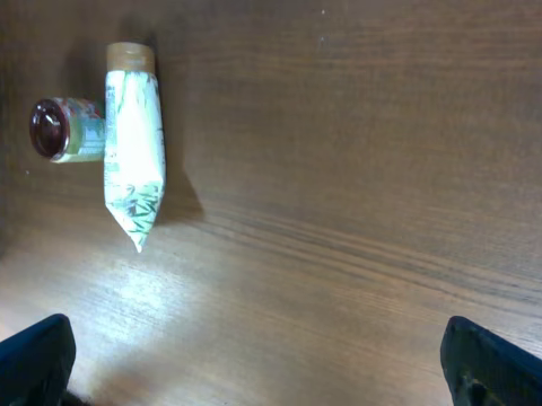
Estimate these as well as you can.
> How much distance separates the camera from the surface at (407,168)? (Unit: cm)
29.9 centimeters
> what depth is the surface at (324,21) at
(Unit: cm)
30.9 centimeters
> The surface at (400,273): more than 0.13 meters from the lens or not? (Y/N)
Y
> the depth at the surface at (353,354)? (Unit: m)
0.341 meters
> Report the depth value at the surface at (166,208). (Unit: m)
0.412 meters
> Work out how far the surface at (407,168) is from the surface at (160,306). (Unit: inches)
12.6 inches
